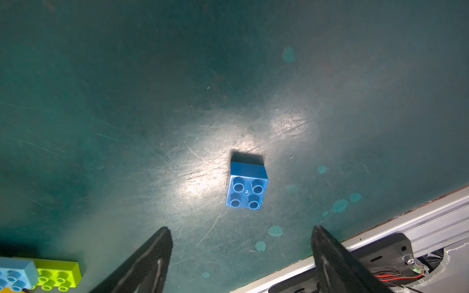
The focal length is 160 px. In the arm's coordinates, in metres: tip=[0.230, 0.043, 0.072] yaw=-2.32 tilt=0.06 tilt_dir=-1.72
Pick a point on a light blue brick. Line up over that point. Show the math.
Light blue brick: pixel (248, 175)
Spot straight below the gripper: (233, 186)
Offset right in the picture ≈ 0.012 m
Offset up in the picture ≈ 0.008 m
Picture right, in the arm's axes = (cos(yaw), sin(yaw)) = (cos(-2.32), sin(-2.32)) = (-0.681, -0.732)
Picture up, in the arm's axes = (-sin(yaw), cos(yaw)) = (0.732, -0.681)
Move = offset right · picture right + offset up · picture up = 0.012 · (-0.681, -0.732) + 0.008 · (0.732, -0.681) = (-0.002, -0.014) m
Target = tip + move = (0.230, 0.043) + (-0.002, -0.014) = (0.228, 0.029) m
Length of the move = √((-0.002)² + (-0.014)²) = 0.014 m
Lined up already (within 0.02 m)? 0.014 < 0.02, so yes
